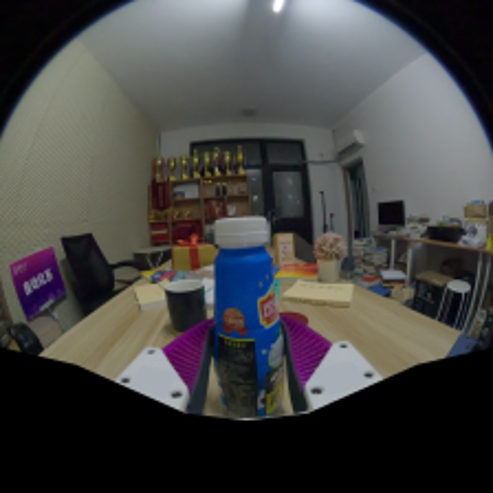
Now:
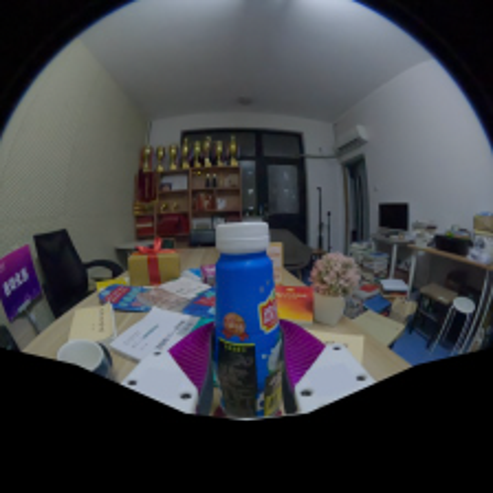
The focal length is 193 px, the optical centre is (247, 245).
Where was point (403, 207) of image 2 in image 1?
[399, 205]
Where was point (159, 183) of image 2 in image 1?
[172, 192]
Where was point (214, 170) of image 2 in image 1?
[224, 179]
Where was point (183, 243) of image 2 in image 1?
hidden
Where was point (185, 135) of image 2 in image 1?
[194, 146]
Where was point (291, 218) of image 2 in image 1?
[297, 222]
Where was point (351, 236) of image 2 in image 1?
[353, 236]
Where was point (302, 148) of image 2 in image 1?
[304, 155]
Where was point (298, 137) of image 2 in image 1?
[300, 144]
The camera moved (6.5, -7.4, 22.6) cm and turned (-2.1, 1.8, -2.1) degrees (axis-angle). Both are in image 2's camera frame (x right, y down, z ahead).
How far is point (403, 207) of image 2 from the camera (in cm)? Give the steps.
Same point in image 1: (399, 205)
Lens distortion: too large to triangulate
Estimated depth: about 176.0 cm
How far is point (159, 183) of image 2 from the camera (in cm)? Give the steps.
Same point in image 1: (172, 192)
Lens distortion: too large to triangulate
Estimated depth: about 288.7 cm
